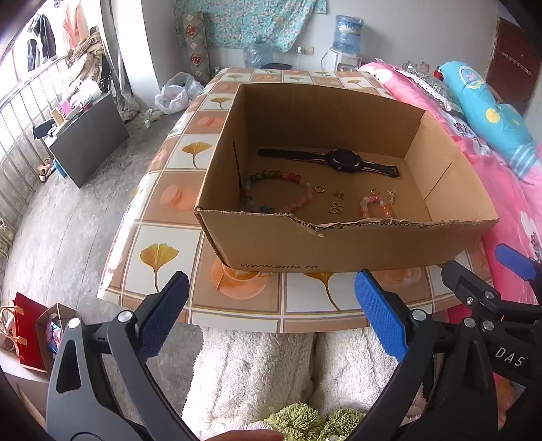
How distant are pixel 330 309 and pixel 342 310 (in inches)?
0.53

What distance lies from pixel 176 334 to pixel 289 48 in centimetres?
222.9

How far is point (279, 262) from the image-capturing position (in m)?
0.194

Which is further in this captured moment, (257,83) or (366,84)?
(366,84)

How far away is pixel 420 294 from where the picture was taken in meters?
0.198

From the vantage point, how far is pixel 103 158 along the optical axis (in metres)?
1.073

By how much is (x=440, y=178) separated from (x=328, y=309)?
24.8 cm

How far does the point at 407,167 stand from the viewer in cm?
32.1

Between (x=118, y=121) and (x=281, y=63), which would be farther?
(x=281, y=63)

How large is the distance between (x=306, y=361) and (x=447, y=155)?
337 mm

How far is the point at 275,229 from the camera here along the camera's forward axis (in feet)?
0.460

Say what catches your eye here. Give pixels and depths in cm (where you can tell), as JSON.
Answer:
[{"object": "large multicoloured bead bracelet", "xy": [306, 190]}, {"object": "table", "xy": [169, 160], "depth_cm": 31.9}, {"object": "black watch", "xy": [333, 160], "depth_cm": 30.0}, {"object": "dark cabinet", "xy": [87, 136]}, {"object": "pink blanket", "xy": [508, 190]}, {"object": "open cardboard box", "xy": [338, 248], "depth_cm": 16.0}]

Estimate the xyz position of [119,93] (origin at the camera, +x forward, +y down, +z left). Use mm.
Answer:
(1199, -1073, 1331)

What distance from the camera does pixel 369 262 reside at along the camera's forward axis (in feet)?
0.630

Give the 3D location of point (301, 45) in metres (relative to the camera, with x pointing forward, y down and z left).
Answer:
(1.498, -1.644, -0.281)

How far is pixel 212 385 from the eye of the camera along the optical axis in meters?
0.175

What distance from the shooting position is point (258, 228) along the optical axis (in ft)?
0.462

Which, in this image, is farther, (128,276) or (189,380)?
(189,380)
